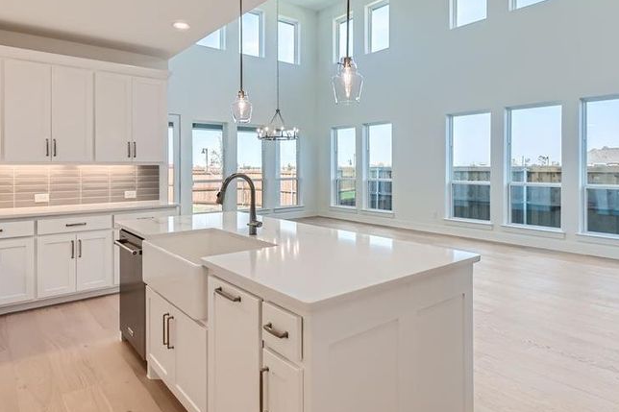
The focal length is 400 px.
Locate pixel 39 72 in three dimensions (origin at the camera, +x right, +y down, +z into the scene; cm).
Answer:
(-268, -133, 372)

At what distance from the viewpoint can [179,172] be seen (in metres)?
7.32

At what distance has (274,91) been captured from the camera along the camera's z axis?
880cm

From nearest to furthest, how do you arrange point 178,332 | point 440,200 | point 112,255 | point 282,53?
1. point 178,332
2. point 112,255
3. point 440,200
4. point 282,53

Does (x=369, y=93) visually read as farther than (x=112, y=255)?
Yes

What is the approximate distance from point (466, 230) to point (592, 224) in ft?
6.10

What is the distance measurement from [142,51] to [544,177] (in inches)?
242

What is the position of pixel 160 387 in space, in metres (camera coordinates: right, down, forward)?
(-0.92, 1.10, 2.49)

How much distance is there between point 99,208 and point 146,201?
83 cm

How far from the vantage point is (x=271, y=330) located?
141 centimetres

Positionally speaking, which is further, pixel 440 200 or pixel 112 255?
pixel 440 200

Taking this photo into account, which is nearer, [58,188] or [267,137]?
[58,188]

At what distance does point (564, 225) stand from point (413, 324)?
5653mm

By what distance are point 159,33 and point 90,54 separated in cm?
94

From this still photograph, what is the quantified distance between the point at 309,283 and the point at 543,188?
620 centimetres

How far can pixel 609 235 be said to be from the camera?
18.9ft

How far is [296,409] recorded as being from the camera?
1.33m

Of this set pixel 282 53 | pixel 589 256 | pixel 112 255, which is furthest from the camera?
pixel 282 53

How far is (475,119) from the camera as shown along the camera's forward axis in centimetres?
716

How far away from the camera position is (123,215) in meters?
4.08

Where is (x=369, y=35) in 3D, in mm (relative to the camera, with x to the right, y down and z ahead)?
(1336, -3851, 8651)

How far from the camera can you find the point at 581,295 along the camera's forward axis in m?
4.14

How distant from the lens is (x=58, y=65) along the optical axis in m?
3.82
